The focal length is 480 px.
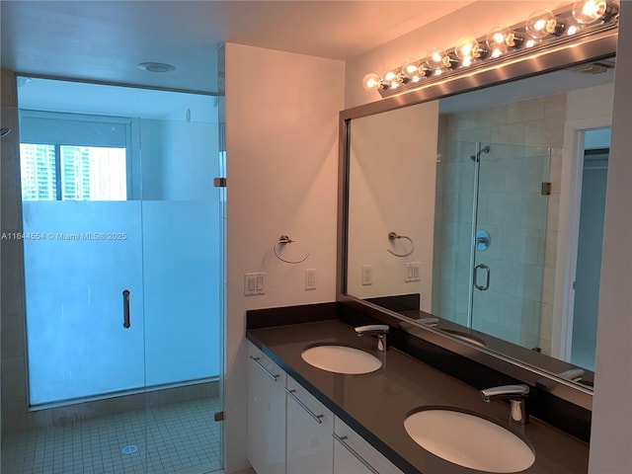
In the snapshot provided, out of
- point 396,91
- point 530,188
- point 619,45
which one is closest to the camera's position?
point 619,45

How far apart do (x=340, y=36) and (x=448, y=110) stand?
615 mm

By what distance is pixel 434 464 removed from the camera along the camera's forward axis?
49.3 inches

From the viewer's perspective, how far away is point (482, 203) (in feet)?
6.54

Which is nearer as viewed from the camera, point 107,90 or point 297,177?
point 297,177

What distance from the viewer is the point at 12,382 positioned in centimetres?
291

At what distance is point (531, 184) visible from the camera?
176 cm

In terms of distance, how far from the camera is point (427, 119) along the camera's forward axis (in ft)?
7.16

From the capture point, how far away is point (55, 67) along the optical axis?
2.76 m

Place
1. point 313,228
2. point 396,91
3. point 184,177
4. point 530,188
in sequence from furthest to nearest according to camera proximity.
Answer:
1. point 184,177
2. point 313,228
3. point 396,91
4. point 530,188

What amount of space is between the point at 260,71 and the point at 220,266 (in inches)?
41.1

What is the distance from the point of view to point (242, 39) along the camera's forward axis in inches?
88.5

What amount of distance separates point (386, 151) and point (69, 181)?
1.85 m

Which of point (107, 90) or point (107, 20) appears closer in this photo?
point (107, 20)

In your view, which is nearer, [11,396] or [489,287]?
[489,287]

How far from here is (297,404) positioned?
196cm

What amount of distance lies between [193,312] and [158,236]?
1.93 ft

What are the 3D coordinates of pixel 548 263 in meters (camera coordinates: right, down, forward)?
(0.83, 0.09, 1.70)

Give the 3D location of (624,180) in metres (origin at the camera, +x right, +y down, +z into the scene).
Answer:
(0.44, -0.08, 0.69)

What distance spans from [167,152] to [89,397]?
164 centimetres

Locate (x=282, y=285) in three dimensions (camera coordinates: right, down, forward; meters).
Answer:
(-0.18, 0.26, 2.59)

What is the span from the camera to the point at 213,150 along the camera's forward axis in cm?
320

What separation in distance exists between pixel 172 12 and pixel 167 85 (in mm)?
1394
